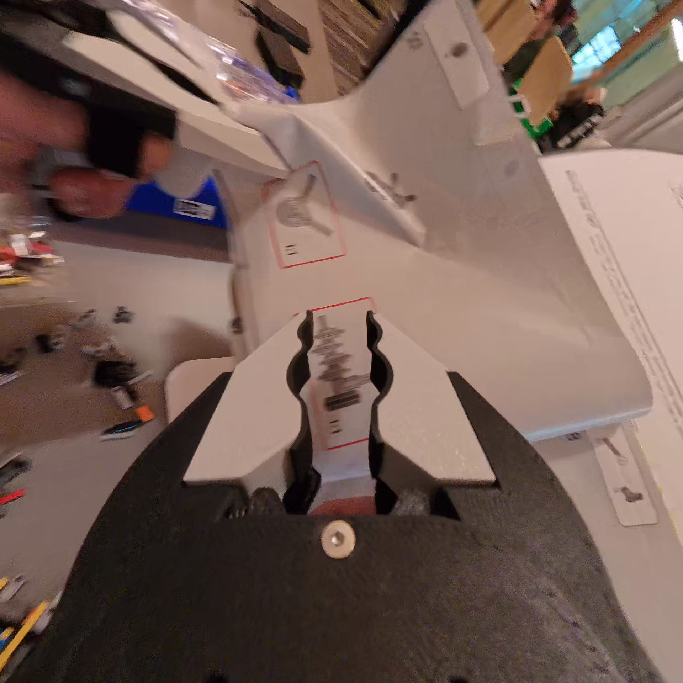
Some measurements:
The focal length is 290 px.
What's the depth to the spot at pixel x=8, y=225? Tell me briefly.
Maybe 27.1 cm.

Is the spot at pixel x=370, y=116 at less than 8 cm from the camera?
no

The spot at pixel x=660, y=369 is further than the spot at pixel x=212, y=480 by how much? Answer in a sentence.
The spot at pixel x=660, y=369 is 10.4 cm farther back.

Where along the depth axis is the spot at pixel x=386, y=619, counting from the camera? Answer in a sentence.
That's 4.1 cm.

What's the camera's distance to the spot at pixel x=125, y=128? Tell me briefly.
13.5 cm from the camera.

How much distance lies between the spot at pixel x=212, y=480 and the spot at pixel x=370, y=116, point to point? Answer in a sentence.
My estimate is 20.5 cm.

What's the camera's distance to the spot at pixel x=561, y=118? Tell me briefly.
236.9 cm, roughly.

